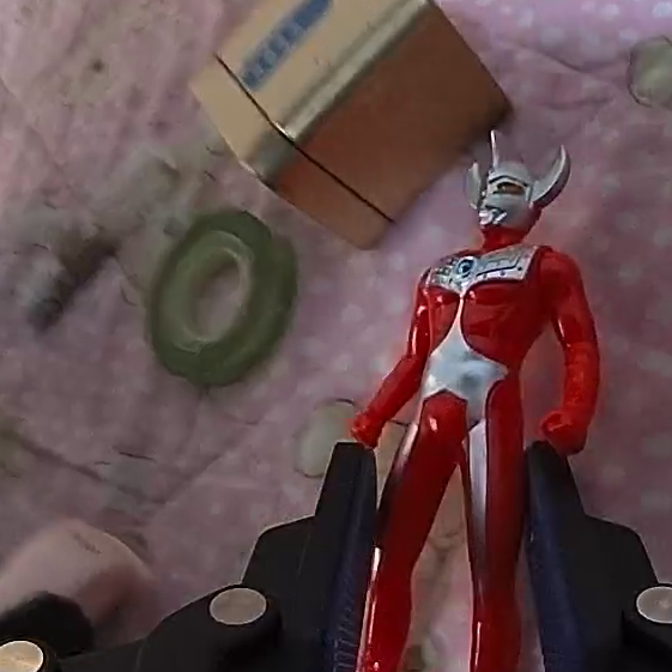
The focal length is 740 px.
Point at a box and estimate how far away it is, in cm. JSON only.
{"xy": [345, 92], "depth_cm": 14.5}
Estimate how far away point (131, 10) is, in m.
0.300
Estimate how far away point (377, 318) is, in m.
0.172
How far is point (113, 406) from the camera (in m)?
0.205
